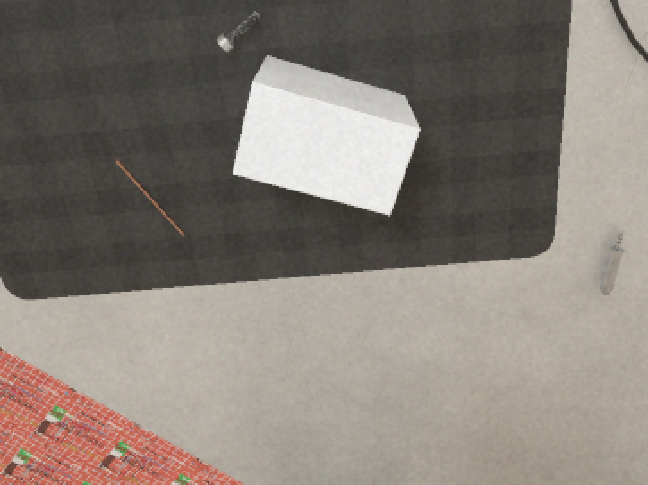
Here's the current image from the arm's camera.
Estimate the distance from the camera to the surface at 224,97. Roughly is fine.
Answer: 17 inches
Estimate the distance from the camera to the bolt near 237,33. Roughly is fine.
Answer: 16 inches
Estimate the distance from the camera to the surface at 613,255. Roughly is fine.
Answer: 18 inches
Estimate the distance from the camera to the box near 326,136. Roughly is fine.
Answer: 14 inches
